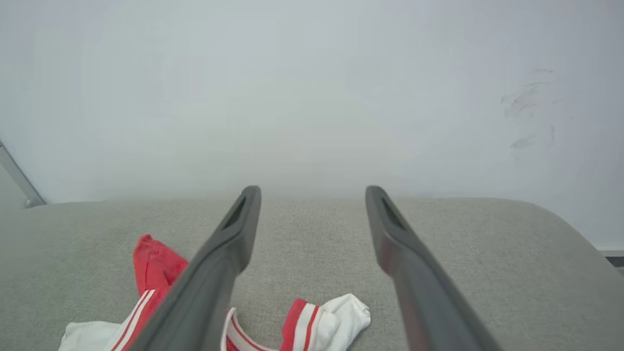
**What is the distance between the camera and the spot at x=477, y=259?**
32.1 centimeters.

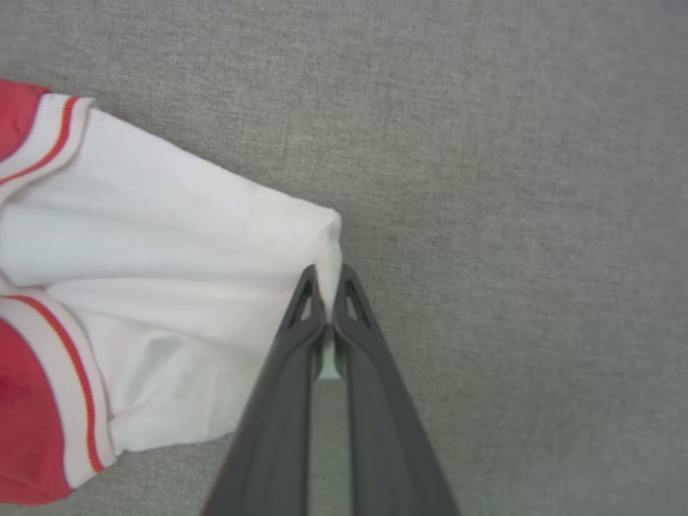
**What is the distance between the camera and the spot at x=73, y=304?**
11.5 centimeters.

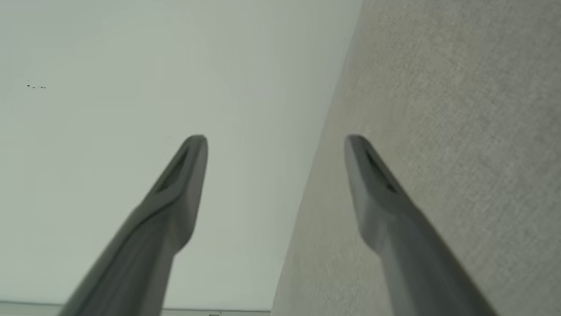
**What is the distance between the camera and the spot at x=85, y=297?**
6.5 centimeters.

